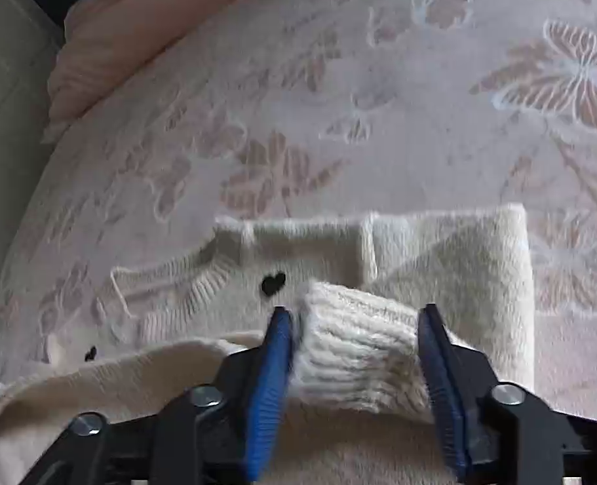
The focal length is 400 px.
Which is further off, the surface at (324, 33) or the surface at (257, 362)?
The surface at (324, 33).

Which is further off, the surface at (457, 413) or the surface at (354, 284)?
The surface at (354, 284).

Which is further off, the surface at (40, 35) or the surface at (428, 62)?
The surface at (40, 35).

So how far away from us is the surface at (235, 152) in this picture?
Approx. 15.4 in.

Taking depth into account, what's the distance between the surface at (324, 33) and the surface at (457, 413)?
Approx. 18.2 in.

